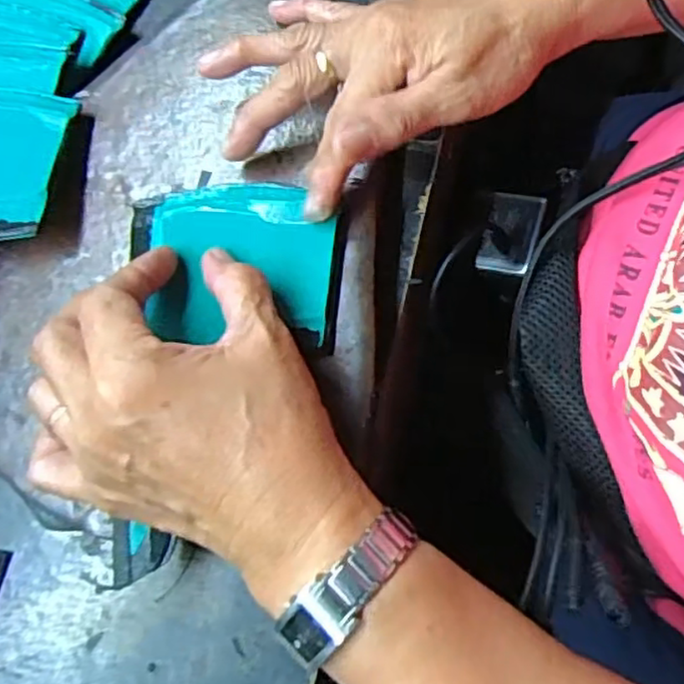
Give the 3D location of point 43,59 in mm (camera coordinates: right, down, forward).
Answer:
(-147, -148, 358)

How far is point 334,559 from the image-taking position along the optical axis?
25.0cm

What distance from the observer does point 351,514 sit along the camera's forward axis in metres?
0.258

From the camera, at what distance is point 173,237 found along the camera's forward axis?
32.4cm

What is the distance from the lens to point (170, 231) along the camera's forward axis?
325 millimetres

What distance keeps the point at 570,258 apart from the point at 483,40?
121 millimetres

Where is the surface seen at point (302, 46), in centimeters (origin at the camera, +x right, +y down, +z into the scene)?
(-1.8, -13.9, 30.0)

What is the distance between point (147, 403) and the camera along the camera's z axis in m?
0.255

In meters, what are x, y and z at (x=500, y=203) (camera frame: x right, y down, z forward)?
(0.093, -0.081, 0.364)

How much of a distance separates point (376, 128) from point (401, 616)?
0.179 m

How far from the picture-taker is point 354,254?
313 millimetres

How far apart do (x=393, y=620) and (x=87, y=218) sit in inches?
9.02

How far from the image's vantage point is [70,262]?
34.2 cm

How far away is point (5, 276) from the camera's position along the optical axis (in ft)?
1.140

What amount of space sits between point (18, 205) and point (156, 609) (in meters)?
0.184

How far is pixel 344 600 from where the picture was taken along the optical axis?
0.245 m

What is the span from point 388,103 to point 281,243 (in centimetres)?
8.5
